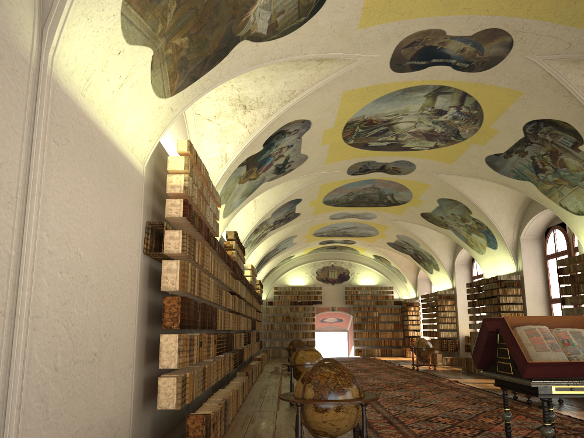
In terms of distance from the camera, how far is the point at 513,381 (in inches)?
257

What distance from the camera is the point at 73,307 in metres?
5.05

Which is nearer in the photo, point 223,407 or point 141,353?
point 141,353

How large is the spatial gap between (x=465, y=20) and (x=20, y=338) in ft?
29.9

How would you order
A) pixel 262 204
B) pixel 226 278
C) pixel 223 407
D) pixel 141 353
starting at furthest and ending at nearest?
pixel 262 204 > pixel 226 278 > pixel 223 407 > pixel 141 353

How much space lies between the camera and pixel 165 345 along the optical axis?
24.8ft

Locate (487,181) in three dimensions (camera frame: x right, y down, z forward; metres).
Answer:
(6.92, -1.31, 18.29)

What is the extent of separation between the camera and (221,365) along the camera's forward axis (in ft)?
39.8

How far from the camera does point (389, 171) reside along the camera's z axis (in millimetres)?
18994

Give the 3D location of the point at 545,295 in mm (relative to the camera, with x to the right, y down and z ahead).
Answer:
(9560, 2879, 19482)

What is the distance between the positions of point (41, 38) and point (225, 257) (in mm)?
8820

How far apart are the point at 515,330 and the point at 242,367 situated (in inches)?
838

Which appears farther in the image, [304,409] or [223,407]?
[223,407]

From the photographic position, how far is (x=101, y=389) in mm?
5812

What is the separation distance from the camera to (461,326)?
2694cm

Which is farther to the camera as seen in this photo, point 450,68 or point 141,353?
point 450,68

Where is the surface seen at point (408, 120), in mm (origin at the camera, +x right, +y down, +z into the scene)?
(3229, -2725, 14393)

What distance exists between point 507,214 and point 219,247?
1262cm

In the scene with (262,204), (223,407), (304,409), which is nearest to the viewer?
(304,409)

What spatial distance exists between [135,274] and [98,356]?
64.7 inches

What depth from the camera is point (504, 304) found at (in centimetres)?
2068

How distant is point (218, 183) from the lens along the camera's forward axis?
12.2m

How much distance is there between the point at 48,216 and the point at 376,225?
24.4 metres
